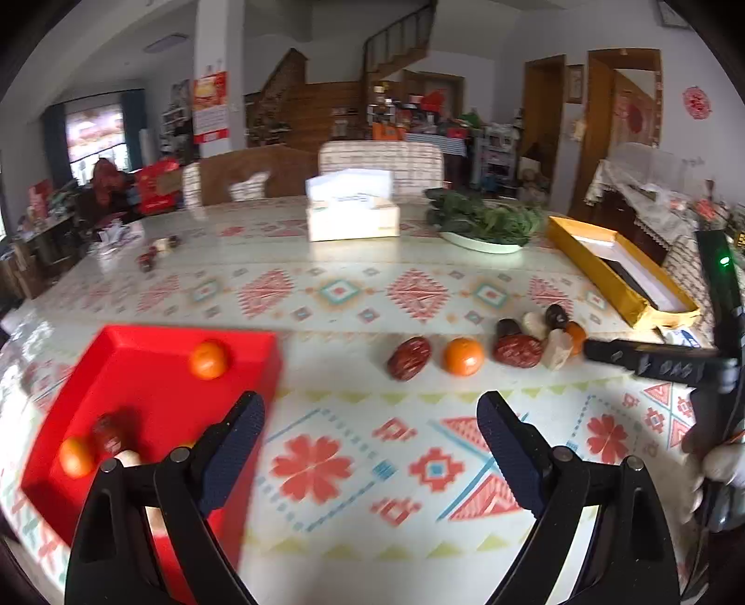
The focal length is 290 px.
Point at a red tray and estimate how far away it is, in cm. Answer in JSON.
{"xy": [133, 373], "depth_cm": 21.6}
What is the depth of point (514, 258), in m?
0.410
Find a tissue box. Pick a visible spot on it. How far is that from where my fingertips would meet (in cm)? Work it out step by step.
Where the fingertips would meet: pixel (370, 388), depth ≈ 13.1 cm
Tissue box: pixel (350, 221), depth ≈ 42.1 cm
Ahead = object depth - fingertip depth = 42.1 - 13.1 = 29.0 cm
Right of the fingertips ≈ -3.2 cm
Down from the fingertips ≈ -17.5 cm
Distance = sqrt(ahead^2 + right^2 + down^2) = sqrt(29.0^2 + (-3.2)^2 + (-17.5)^2) = 34.0 cm
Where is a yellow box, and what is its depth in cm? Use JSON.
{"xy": [562, 231], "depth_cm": 43.9}
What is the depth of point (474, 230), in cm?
42.0
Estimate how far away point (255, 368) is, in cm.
23.4
